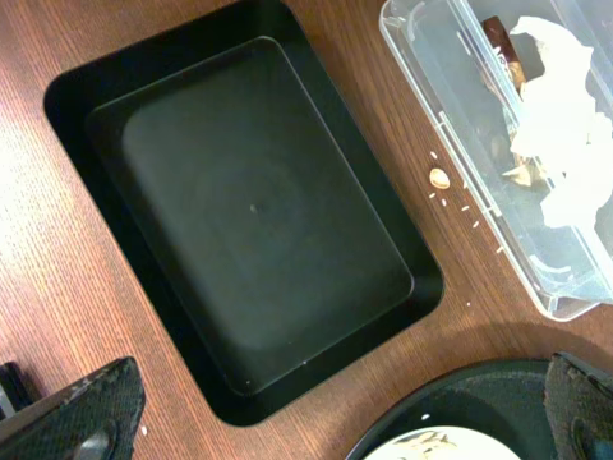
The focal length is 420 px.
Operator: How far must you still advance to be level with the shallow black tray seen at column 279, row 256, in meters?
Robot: The forward offset of the shallow black tray seen at column 279, row 256 from the gripper's fingertips along the approach axis is 0.216 meters.
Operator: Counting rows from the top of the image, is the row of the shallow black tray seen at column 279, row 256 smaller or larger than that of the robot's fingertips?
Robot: The row number is smaller for the shallow black tray seen at column 279, row 256.
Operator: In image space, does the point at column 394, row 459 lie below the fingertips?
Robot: Yes.
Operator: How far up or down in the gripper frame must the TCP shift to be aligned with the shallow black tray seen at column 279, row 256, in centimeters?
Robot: The up/down offset of the shallow black tray seen at column 279, row 256 from the tool axis, in the tool frame, is 9.1 centimeters down.
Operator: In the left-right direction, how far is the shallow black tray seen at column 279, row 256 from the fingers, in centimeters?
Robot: With respect to the gripper tips, the lateral displacement of the shallow black tray seen at column 279, row 256 is 5.4 centimeters left.
